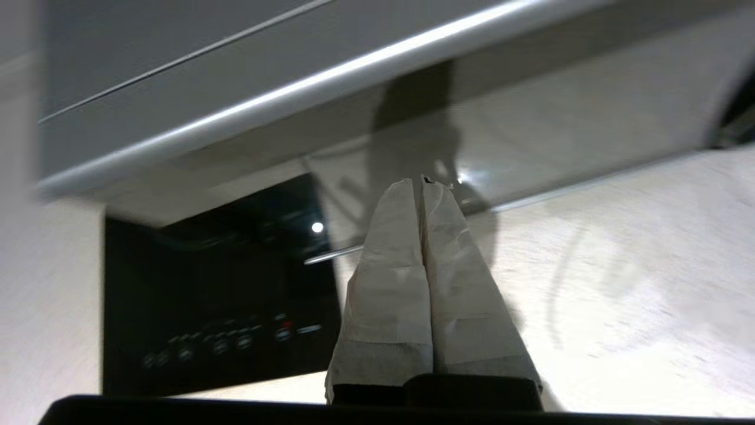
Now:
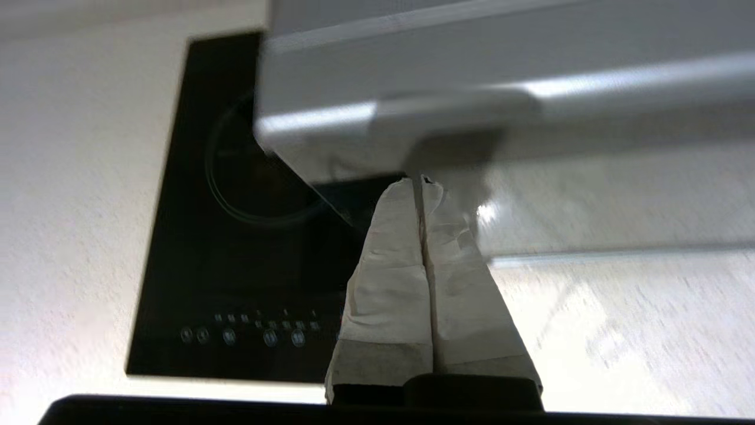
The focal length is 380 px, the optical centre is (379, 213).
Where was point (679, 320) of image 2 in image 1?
[559, 255]
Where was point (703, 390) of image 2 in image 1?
[584, 311]
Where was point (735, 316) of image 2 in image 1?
[603, 242]
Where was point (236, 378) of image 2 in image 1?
[199, 385]
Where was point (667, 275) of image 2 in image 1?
[546, 218]
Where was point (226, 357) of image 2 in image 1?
[188, 368]
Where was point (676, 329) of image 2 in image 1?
[557, 263]
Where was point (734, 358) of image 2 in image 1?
[605, 277]
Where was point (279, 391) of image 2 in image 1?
[237, 387]
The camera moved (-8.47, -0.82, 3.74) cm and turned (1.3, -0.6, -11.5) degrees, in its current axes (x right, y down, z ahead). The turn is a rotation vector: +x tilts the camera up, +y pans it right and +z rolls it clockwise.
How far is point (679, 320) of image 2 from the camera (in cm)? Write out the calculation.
In image 1: (559, 255)
Lens distortion: small
Corrected for the turn = (559, 255) rotated by (-1.3, 0.6, 11.5) degrees = (552, 300)
Parallax in x = 552 - 679 = -127 px
Pixels from centre = 552 - 379 = 173 px
Depth = (focal length * move right - pixels from centre * move ahead) / parallax = (380 * (-8.47) - 173 * 3.74) / (-127) = (-3218.6 - 647.02) / (-127) = -3865.62 / (-127) = 30.4 cm
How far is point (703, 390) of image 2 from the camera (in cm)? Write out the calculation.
In image 1: (584, 311)
Lens distortion: small
Corrected for the turn = (584, 311) rotated by (-1.3, 0.6, 11.5) degrees = (566, 361)
Parallax in x = 566 - 703 = -137 px
Pixels from centre = 566 - 379 = 187 px
Depth = (focal length * move right - pixels from centre * move ahead) / parallax = (380 * (-8.47) - 187 * 3.74) / (-137) = (-3218.6 - 699.38) / (-137) = -3917.98 / (-137) = 28.6 cm
